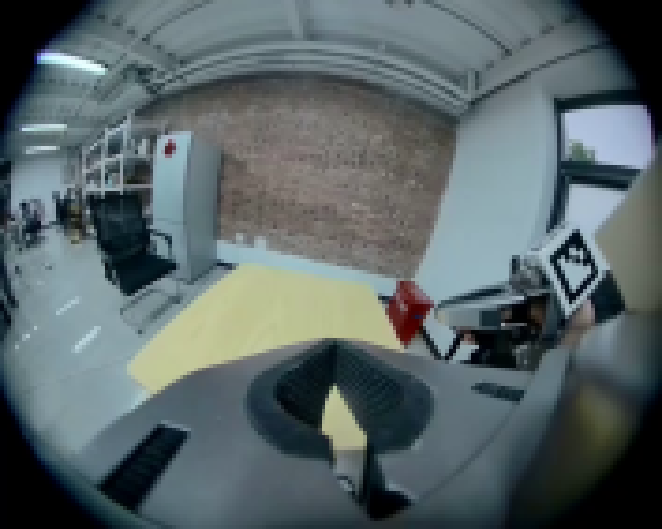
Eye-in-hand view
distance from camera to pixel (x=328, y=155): 140 cm
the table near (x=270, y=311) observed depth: 40 cm
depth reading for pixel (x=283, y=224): 166 cm
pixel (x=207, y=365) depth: 21 cm
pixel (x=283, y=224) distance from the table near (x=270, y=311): 143 cm
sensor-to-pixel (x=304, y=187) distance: 152 cm
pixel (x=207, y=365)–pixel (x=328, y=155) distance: 176 cm
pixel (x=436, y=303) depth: 145 cm
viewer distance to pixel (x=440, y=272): 148 cm
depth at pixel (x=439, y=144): 129 cm
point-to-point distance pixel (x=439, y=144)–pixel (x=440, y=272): 145 cm
